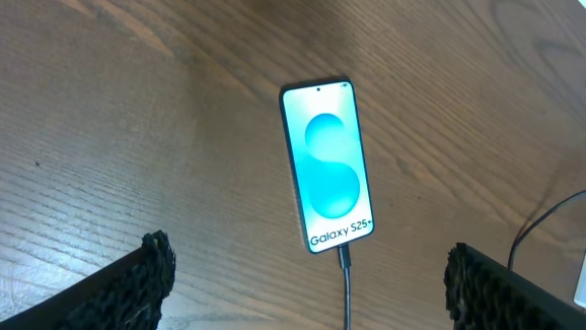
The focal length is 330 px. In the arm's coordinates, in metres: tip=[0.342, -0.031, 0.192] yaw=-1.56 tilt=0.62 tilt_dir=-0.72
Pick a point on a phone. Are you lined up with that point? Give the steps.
Phone: at (317, 102)
Where the gripper would land if lowered vertically: (205, 184)
Error right in the picture ≈ 0.098 m
Error up in the picture ≈ 0.073 m
Picture right, in the arm's axes = (cos(yaw), sin(yaw)) = (cos(-1.56), sin(-1.56)) = (0.011, -1.000)
Picture up, in the arm's axes = (-sin(yaw), cos(yaw)) = (1.000, 0.011)
Move = error right · picture right + error up · picture up = 0.098 · (0.011, -1.000) + 0.073 · (1.000, 0.011) = (0.074, -0.097) m
Goal = tip + move = (0.342, -0.031) + (0.074, -0.097) = (0.416, -0.128) m
Length of the move = √(0.074² + (-0.097)²) = 0.122 m
Lined up (within 0.02 m)? 0.122 ≥ 0.02, so no
